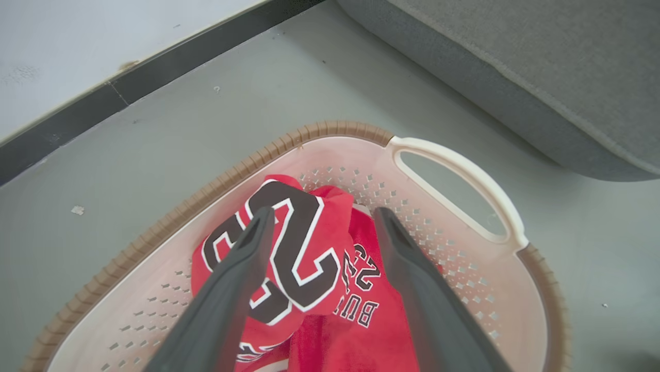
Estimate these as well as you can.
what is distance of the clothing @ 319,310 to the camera 5.8 in.
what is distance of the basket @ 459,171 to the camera 6.6 in.
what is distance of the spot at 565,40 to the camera 8.9 in.
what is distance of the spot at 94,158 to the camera 13.4 in.
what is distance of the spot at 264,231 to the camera 3.6 in.
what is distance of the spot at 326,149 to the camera 8.1 in.
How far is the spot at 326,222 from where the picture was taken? 5.8 in.
